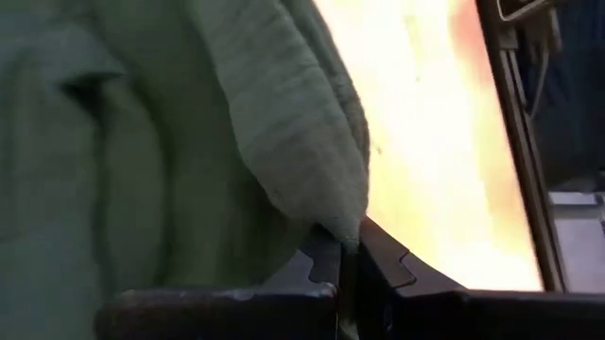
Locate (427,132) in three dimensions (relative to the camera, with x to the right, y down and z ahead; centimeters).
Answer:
(9.8, -3.3, 24.5)

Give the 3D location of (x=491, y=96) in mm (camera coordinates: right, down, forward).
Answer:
(170, -70, 278)

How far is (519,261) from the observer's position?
10.33 inches

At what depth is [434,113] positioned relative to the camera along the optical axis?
250 millimetres

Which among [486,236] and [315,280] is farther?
[486,236]

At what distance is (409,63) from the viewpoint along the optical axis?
24.9 cm

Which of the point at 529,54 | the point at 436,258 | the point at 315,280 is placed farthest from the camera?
the point at 529,54

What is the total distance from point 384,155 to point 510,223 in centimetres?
13.9

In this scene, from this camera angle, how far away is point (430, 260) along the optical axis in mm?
229

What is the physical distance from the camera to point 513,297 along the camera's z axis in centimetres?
3.4

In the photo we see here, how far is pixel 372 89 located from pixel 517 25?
6.79 inches

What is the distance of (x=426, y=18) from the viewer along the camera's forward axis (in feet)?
0.87

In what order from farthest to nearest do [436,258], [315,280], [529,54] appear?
[529,54], [436,258], [315,280]

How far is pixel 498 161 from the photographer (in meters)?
0.27

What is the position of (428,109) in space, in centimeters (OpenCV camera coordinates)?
(10.1, -5.2, 24.9)

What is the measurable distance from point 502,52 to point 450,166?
137mm

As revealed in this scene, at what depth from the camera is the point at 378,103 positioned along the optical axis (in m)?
0.23

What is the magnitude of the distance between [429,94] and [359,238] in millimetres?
208

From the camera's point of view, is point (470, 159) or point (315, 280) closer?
point (315, 280)

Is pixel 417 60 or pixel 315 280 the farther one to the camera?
pixel 417 60

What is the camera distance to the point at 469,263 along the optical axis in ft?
0.79

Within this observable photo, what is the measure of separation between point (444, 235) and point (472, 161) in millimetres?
71

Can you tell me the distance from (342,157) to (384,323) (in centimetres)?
4.8
